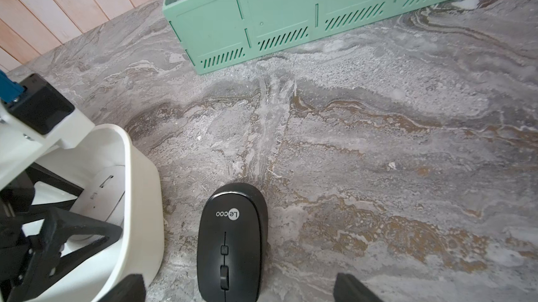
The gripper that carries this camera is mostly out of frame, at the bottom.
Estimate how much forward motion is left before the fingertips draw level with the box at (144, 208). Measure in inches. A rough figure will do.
The along-axis distance from the fingertips to the box works out to 3 in.
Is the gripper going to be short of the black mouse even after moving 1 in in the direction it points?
yes
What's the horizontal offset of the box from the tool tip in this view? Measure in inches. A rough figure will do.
Measured sideways from the fingers, the position of the box is 3 in left.
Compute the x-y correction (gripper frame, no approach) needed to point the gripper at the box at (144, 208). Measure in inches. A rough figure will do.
To center the box at (144, 208) on the tool axis, the gripper moves 3 in left and 1 in down.
